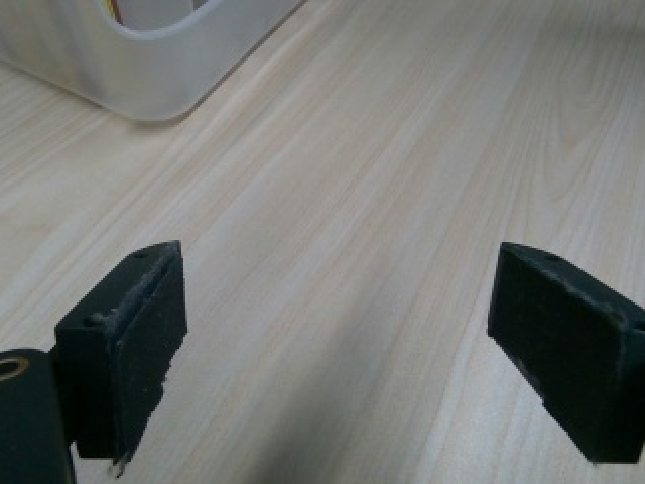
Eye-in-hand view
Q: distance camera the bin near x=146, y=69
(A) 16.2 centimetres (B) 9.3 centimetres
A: A
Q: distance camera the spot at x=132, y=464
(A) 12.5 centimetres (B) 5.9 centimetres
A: A
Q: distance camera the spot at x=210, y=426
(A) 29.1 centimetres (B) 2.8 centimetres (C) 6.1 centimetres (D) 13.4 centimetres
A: D
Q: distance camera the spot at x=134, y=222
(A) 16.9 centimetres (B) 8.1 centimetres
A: A
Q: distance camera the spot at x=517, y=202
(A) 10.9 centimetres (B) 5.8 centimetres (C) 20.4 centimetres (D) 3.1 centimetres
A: C
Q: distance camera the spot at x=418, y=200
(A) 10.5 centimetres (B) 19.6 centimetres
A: B
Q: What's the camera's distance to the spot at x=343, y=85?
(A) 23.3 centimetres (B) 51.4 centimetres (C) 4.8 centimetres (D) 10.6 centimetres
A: A
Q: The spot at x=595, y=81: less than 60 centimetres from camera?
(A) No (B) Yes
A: B
